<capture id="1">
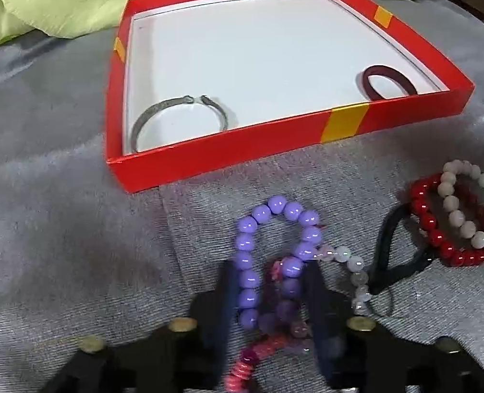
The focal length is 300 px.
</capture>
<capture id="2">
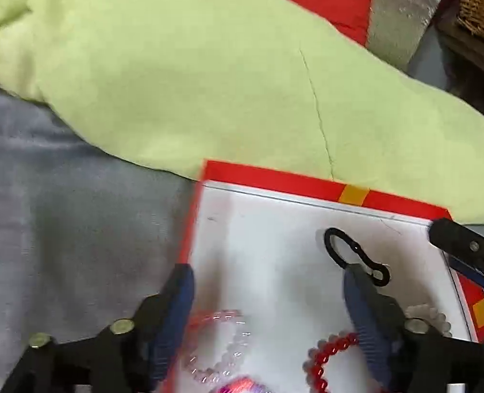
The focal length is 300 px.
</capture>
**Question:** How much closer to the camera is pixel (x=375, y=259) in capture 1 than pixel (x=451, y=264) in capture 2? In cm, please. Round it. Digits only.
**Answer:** 4

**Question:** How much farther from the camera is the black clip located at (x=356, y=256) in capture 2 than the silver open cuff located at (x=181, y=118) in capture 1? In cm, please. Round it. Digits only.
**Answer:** 5

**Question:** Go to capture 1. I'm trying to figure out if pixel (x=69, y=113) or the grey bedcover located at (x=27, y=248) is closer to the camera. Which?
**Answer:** grey bedcover located at (x=27, y=248)

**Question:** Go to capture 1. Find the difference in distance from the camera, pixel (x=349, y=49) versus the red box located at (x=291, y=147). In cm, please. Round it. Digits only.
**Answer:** 6

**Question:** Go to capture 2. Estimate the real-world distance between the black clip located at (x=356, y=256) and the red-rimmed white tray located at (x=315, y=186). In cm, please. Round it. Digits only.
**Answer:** 7

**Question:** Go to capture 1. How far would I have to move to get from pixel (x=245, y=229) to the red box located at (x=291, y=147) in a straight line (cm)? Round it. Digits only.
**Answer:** 6

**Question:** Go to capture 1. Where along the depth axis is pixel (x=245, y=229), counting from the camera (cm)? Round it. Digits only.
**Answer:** 14

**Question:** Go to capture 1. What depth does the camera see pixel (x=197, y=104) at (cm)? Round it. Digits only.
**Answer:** 20

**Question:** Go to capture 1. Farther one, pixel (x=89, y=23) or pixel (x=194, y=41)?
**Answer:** pixel (x=89, y=23)

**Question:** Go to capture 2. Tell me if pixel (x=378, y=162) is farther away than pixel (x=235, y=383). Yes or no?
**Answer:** Yes.

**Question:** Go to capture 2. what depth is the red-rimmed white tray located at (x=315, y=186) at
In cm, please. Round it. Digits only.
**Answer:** 25

